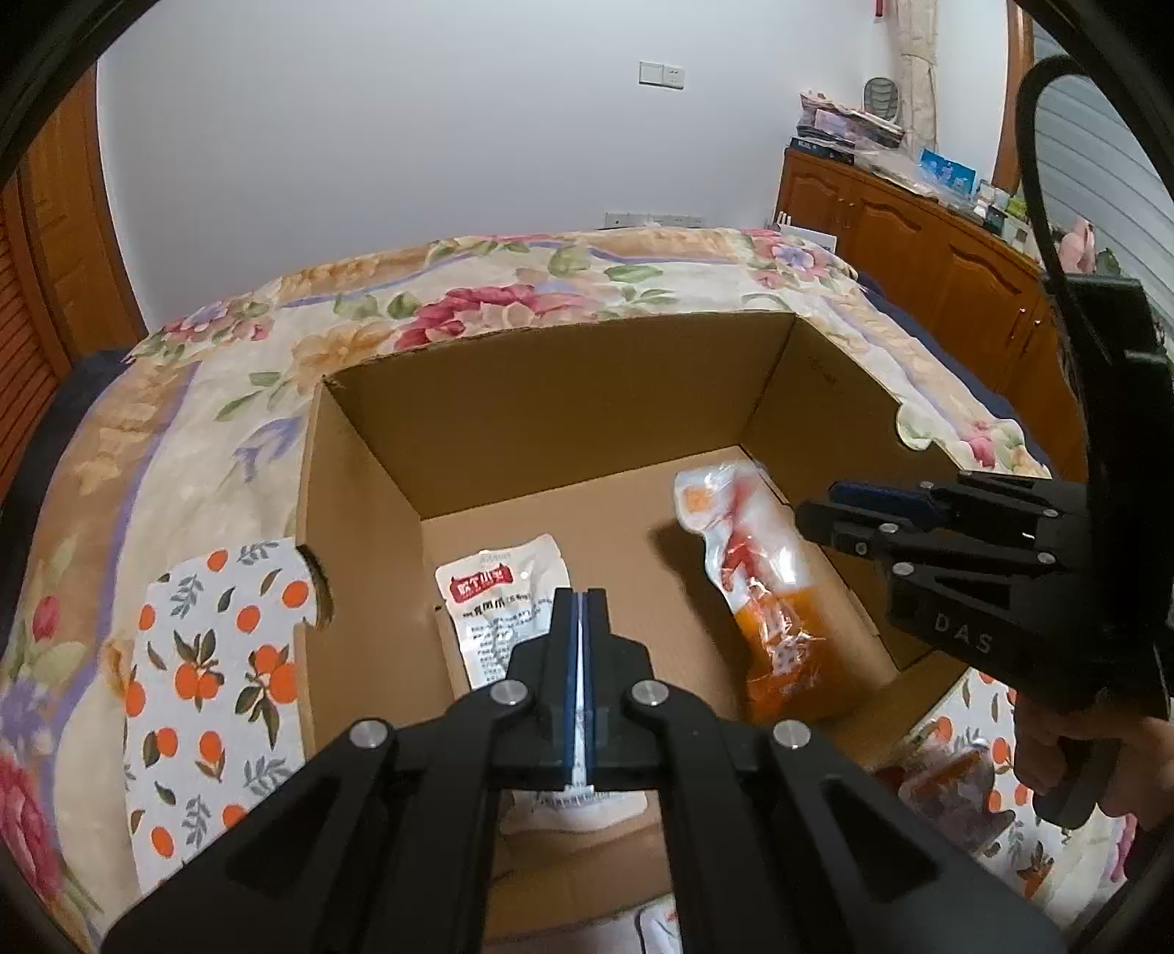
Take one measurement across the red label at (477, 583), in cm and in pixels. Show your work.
Real size ≈ 3.8 cm
Edges: (450, 592), (511, 572)
Size in the image = √((511 - 450)² + (592 - 572)²) = 64 px
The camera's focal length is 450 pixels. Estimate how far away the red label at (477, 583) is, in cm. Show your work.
Distance from the camera = focal length × real size / size in the image = 450 × 3.8 / 64 = 26.7 cm
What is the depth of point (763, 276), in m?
0.720
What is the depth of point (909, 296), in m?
1.092
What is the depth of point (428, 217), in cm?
125.2
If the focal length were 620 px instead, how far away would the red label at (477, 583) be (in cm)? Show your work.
Distance from the camera = focal length × real size / size in the image = 620 × 3.8 / 64 = 36.8 cm
